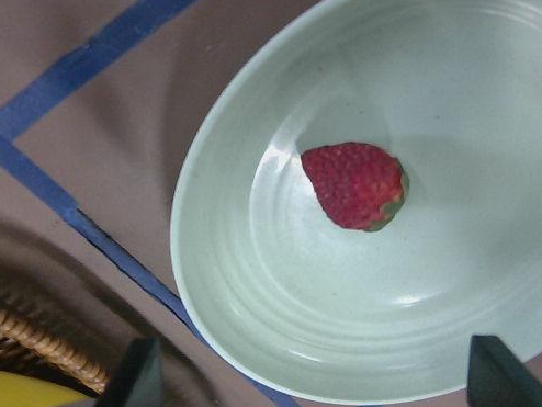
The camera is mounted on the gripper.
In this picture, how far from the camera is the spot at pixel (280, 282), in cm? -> 21.5
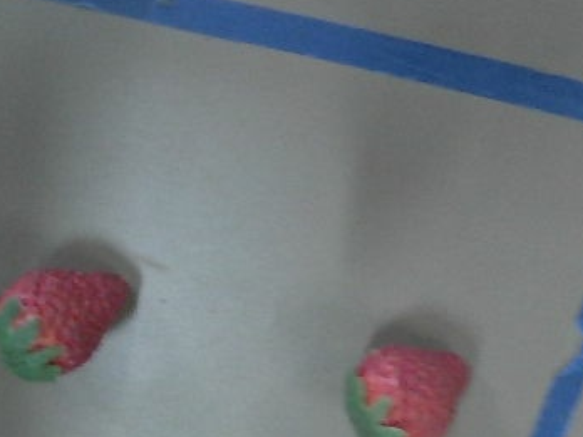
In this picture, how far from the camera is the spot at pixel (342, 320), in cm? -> 22.8
